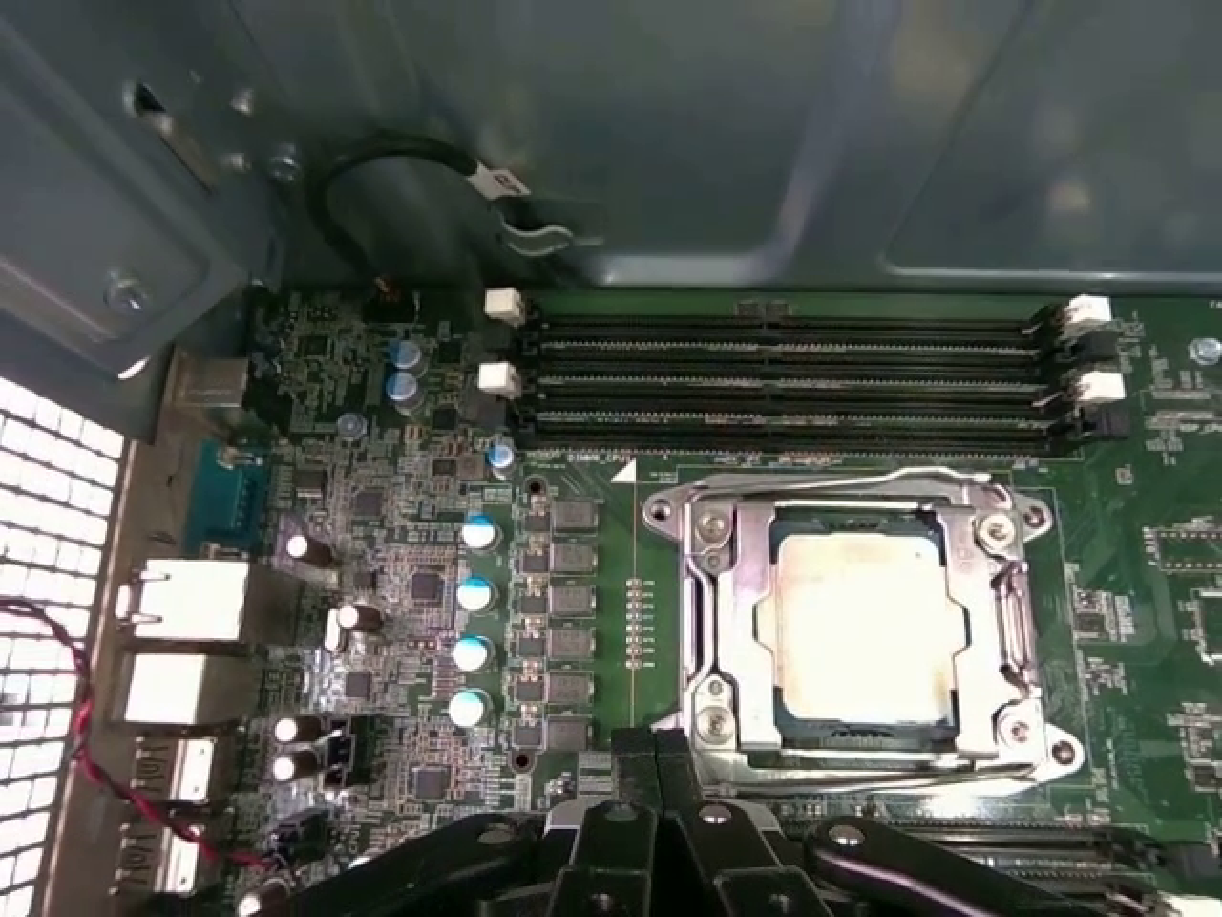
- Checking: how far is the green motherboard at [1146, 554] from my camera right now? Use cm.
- Maybe 19 cm.
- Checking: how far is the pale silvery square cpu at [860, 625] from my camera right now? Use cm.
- Maybe 18 cm.
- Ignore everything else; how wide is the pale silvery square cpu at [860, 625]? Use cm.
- 5 cm or so.
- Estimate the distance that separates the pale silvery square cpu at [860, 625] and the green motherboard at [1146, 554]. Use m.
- Around 0.08 m, point to point.
